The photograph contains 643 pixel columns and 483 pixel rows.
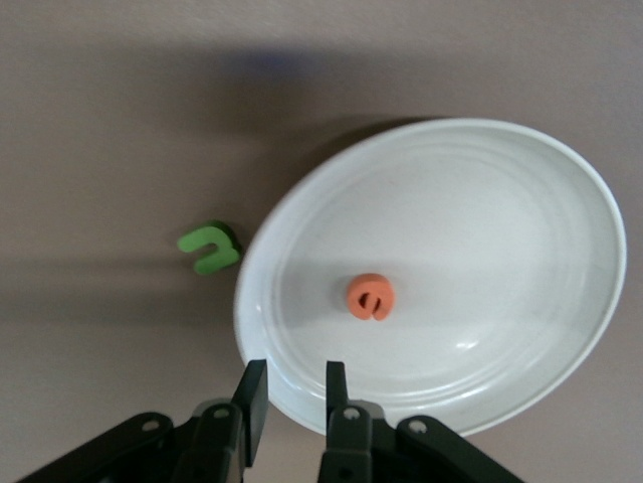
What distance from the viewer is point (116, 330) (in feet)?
0.712

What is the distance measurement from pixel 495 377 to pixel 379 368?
0.072 meters

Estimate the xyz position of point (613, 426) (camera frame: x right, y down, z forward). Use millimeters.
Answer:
(215, 136, 287)

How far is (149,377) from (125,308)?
0.169 feet

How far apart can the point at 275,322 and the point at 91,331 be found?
10.5 centimetres

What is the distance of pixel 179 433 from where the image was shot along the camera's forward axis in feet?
0.378

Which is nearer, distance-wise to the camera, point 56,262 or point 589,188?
point 589,188

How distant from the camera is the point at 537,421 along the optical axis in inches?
10.95

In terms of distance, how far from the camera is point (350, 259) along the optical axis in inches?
7.96

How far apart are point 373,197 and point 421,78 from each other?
2.23 inches

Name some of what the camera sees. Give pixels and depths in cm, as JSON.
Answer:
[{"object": "beige plate", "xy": [522, 201], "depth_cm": 19.4}]

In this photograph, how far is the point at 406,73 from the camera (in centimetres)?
16.9

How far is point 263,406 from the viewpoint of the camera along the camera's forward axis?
0.519 ft

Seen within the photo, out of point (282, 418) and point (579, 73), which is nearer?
point (579, 73)

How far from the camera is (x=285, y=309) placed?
210mm

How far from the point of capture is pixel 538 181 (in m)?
0.186

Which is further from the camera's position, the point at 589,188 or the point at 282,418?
the point at 282,418

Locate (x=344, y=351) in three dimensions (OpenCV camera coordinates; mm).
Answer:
(12, 64, 229)
